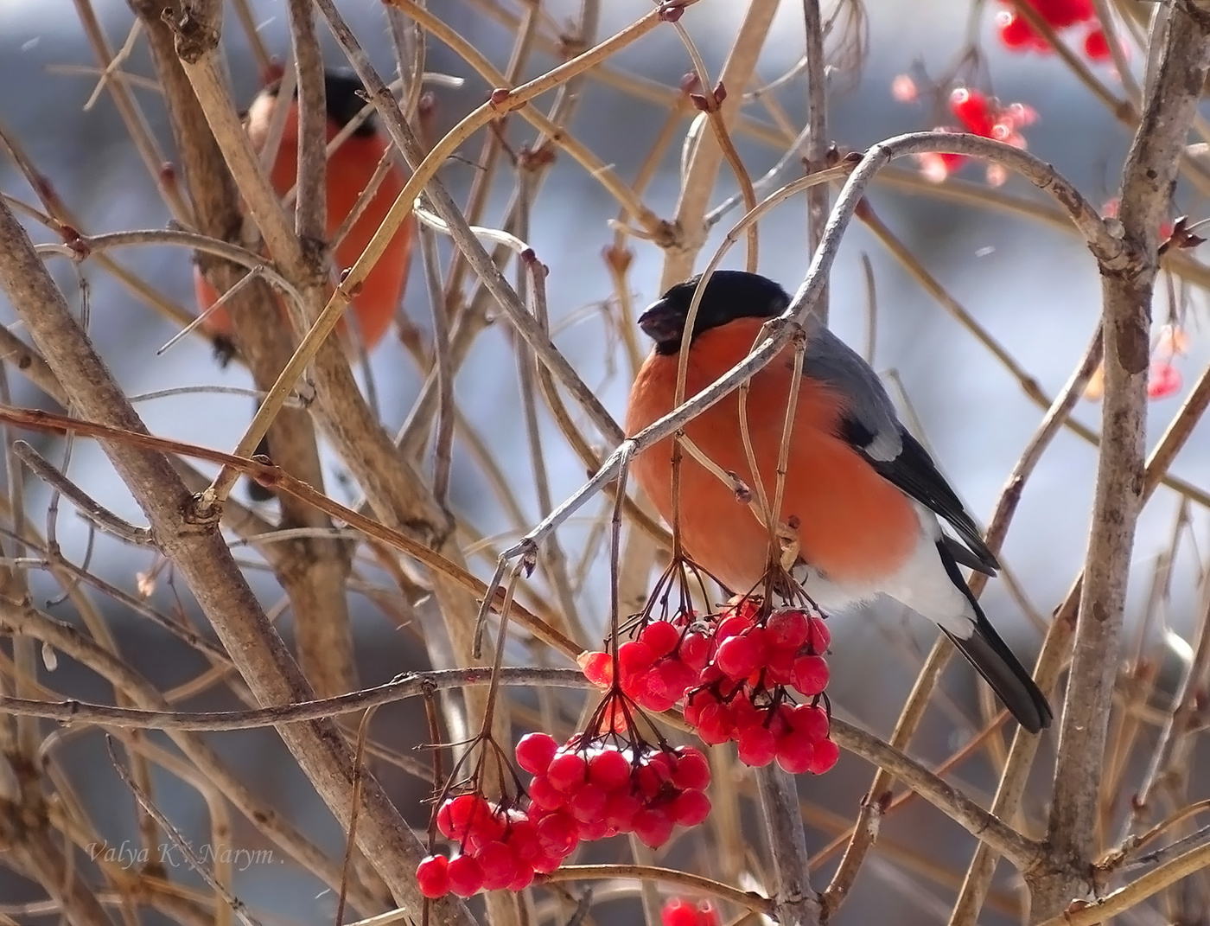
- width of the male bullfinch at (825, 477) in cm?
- About 6.3 cm.
